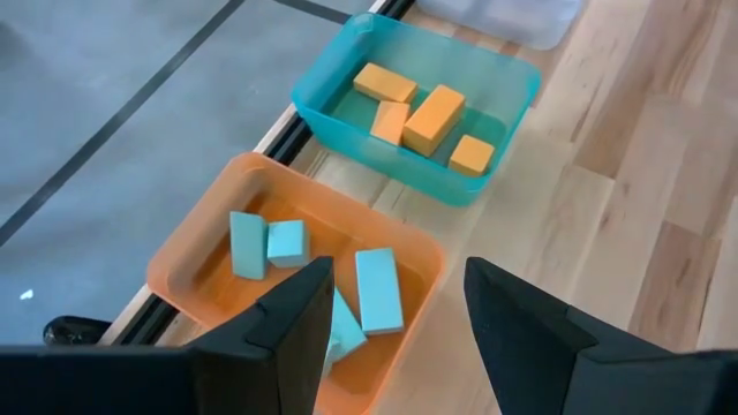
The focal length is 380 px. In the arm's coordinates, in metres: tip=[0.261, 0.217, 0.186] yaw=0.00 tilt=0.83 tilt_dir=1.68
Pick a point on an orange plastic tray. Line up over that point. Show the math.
Orange plastic tray: at (257, 186)
Where the gripper would land: (415, 353)
Gap right in the image ≈ -0.132 m
Gap up in the image ≈ 0.137 m
Image right, in the arm's axes = (cos(yaw), sin(yaw)) = (cos(0.00), sin(0.00)) = (1.000, 0.000)
Image up, in the arm's axes = (-sin(yaw), cos(yaw)) = (0.000, 1.000)
Move = gap right × image right + gap up × image up = -0.132 × (1.000, 0.000) + 0.137 × (0.000, 1.000) = (-0.132, 0.137) m
Target = tip + move = (0.261, 0.217) + (-0.132, 0.137) = (0.129, 0.354) m
Distance to move = √((-0.132)² + 0.137²) = 0.190 m
Lined up before moving (within 0.02 m)? 0.190 ≥ 0.02, so no
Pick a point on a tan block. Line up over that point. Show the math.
Tan block: at (436, 115)
Where the gripper would land: (415, 353)
Gap right in the image ≈ 0.029 m
Gap up in the image ≈ 0.198 m
Image right, in the arm's axes = (cos(yaw), sin(yaw)) = (cos(0.00), sin(0.00)) = (1.000, 0.000)
Image up, in the arm's axes = (-sin(yaw), cos(yaw)) = (0.000, 1.000)
Move = gap right × image right + gap up × image up = 0.029 × (1.000, 0.000) + 0.198 × (0.000, 1.000) = (0.029, 0.198) m
Target = tip + move = (0.261, 0.217) + (0.029, 0.198) = (0.290, 0.415) m
Distance to move = √(0.029² + 0.198²) = 0.200 m
Lined up before moving (within 0.02 m)? 0.200 ≥ 0.02, so no
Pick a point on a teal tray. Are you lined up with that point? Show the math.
Teal tray: at (496, 80)
Where the gripper would land: (415, 353)
Gap right in the image ≈ 0.087 m
Gap up in the image ≈ 0.233 m
Image right, in the arm's axes = (cos(yaw), sin(yaw)) = (cos(0.00), sin(0.00)) = (1.000, 0.000)
Image up, in the arm's axes = (-sin(yaw), cos(yaw)) = (0.000, 1.000)
Move = gap right × image right + gap up × image up = 0.087 × (1.000, 0.000) + 0.233 × (0.000, 1.000) = (0.087, 0.233) m
Target = tip + move = (0.261, 0.217) + (0.087, 0.233) = (0.348, 0.450) m
Distance to move = √(0.087² + 0.233²) = 0.249 m
Lined up (within 0.02 m)? 0.249 ≥ 0.02, so no
